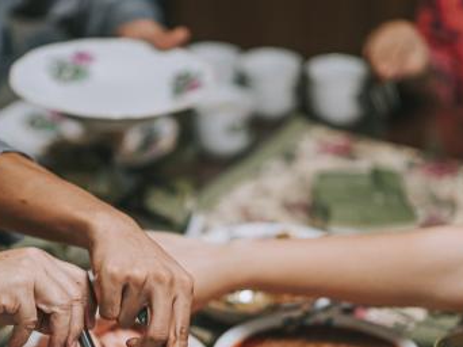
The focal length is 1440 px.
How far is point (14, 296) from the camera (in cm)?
133.6
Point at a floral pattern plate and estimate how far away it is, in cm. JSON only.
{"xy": [108, 79], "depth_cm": 187.8}
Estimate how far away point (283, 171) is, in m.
1.957
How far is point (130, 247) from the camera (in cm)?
140.3
